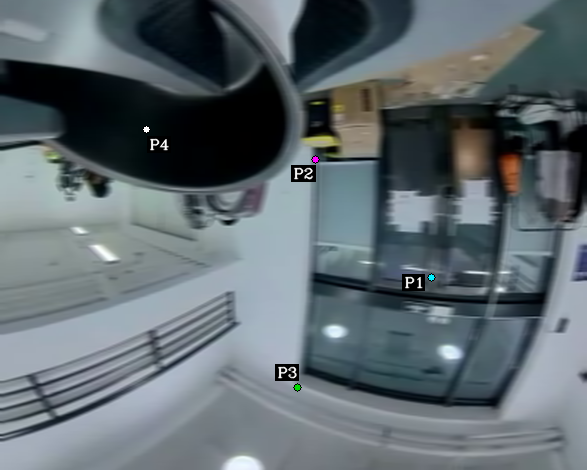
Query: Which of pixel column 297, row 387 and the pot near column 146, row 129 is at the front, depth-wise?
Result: pot near column 146, row 129
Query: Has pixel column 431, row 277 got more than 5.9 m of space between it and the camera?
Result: No.
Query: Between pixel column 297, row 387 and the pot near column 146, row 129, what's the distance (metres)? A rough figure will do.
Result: 4.4
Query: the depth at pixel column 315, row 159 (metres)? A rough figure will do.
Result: 3.0
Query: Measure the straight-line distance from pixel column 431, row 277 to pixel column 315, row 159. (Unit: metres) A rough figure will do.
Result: 2.3
